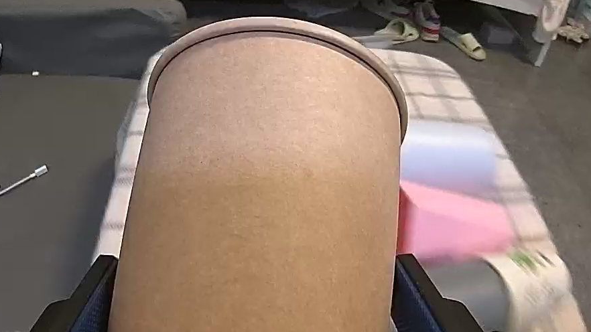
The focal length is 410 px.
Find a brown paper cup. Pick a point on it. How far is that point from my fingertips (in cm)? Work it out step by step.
Where the fingertips would meet: at (254, 259), depth ≈ 13.1 cm
Brown paper cup: at (264, 204), depth ≈ 8.4 cm
Forward = object depth - fingertip depth = 8.4 - 13.1 = -4.7 cm
Right of the fingertips ≈ 0.2 cm
Down from the fingertips ≈ -2.4 cm
Distance = sqrt(forward^2 + right^2 + down^2) = sqrt((-4.7)^2 + 0.2^2 + (-2.4)^2) = 5.3 cm
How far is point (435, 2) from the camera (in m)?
1.756
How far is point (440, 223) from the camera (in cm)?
25.0
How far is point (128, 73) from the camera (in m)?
0.788
